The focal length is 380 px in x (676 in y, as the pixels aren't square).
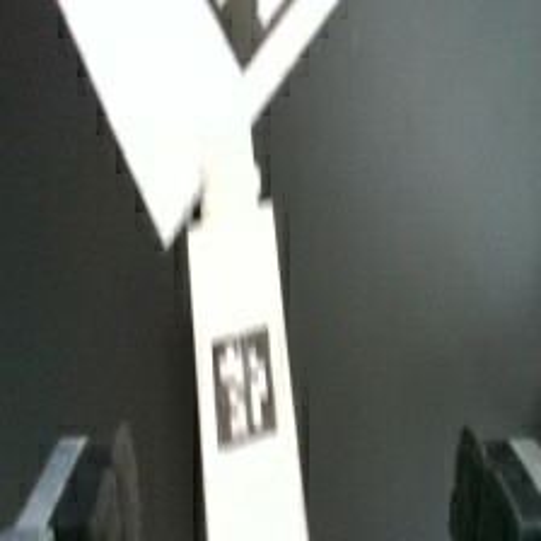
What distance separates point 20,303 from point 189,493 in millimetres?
87

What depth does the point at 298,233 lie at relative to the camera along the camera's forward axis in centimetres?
16.4

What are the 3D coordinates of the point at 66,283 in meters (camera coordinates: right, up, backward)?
(-0.089, -0.004, -0.164)

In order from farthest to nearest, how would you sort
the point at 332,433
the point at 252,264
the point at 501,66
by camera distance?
the point at 501,66, the point at 332,433, the point at 252,264

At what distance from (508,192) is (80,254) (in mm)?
185

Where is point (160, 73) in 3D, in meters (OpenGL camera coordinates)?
(-0.053, 0.050, -0.177)

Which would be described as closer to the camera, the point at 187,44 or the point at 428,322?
the point at 428,322

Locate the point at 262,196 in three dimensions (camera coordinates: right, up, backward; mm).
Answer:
(-5, 17, -167)

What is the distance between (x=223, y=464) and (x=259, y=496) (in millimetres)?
13

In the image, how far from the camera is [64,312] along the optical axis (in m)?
0.162

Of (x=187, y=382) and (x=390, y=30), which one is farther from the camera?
(x=390, y=30)

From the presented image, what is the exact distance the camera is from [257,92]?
174 mm

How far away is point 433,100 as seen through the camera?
0.563ft

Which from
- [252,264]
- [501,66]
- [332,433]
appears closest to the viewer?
[252,264]

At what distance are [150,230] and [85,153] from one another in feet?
0.123

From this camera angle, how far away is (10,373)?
0.159m

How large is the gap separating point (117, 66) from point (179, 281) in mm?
67

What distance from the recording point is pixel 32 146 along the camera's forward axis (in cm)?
17.4

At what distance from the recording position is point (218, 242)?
13.3cm

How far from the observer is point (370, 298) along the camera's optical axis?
0.523 ft

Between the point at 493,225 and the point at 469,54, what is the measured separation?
0.046 metres

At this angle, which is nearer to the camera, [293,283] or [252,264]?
[252,264]

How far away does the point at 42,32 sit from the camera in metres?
0.182
